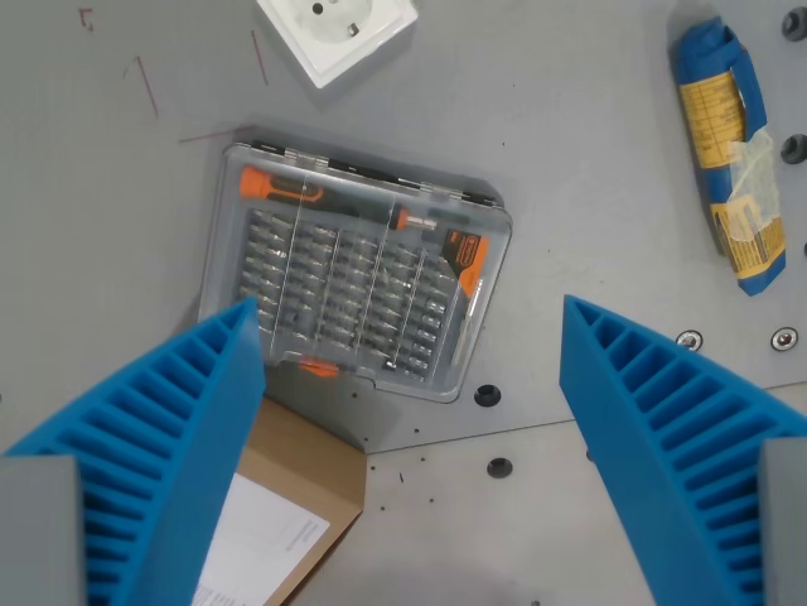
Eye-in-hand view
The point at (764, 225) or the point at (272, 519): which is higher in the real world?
the point at (272, 519)
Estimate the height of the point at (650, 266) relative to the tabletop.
~0.0 centimeters
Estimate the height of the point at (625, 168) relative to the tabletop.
~0.0 centimeters
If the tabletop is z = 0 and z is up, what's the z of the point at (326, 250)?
~2.1 centimeters
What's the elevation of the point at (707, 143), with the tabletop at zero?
~2.3 centimeters
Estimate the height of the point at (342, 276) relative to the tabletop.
~2.1 centimeters
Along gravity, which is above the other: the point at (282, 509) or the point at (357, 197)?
the point at (282, 509)
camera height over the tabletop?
~44.4 centimeters
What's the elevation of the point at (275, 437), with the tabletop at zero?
~4.3 centimeters
